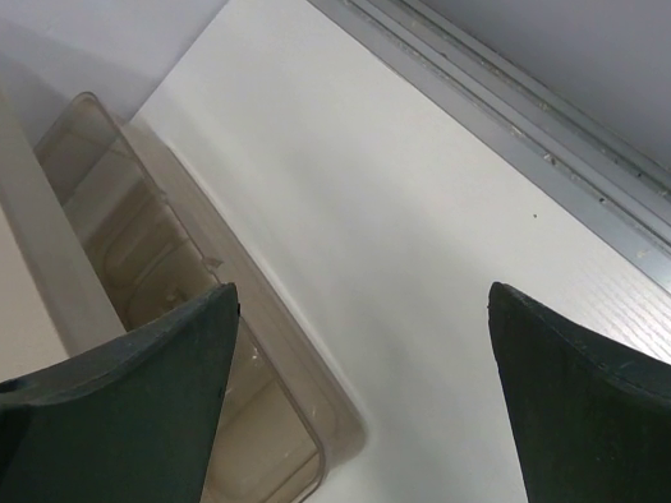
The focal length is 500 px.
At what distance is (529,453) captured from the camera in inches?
4.40

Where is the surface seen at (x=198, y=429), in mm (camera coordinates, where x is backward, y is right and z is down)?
(-119, -32, 42)

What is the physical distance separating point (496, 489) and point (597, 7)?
0.331 m

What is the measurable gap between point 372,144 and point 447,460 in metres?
0.272

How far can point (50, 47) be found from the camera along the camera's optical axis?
51.3 cm

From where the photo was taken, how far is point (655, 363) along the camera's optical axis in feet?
0.277

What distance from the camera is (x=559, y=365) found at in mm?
93

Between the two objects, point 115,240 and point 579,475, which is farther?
point 115,240

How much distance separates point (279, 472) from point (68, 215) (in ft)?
1.262

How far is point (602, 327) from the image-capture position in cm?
34.0

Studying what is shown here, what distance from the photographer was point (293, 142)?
1.625 feet

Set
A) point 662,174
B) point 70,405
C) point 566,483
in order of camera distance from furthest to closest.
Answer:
point 662,174 → point 566,483 → point 70,405

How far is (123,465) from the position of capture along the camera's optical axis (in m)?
0.084

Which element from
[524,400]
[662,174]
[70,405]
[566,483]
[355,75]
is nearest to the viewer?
[70,405]

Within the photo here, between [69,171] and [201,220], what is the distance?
21.3 centimetres

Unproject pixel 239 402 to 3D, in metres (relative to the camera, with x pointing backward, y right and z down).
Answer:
(-0.468, -0.087, 0.139)

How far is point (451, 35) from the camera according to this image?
0.483m

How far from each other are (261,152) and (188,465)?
42.8 centimetres

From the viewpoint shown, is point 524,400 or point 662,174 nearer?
point 524,400

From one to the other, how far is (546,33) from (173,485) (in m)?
0.390

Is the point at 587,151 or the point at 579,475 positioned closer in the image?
the point at 579,475

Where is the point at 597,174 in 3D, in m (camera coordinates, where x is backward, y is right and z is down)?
(-0.385, 0.210, -0.062)

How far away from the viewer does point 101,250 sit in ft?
1.923
